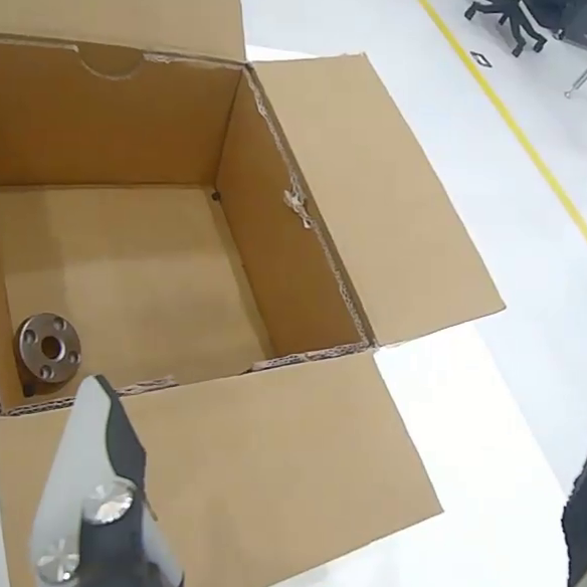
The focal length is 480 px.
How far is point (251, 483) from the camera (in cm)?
27.2
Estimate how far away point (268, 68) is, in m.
0.442
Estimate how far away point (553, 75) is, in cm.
309.1
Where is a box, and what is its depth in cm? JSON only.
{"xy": [85, 150], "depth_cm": 45.5}
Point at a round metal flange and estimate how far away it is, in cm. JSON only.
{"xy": [49, 353], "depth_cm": 39.2}
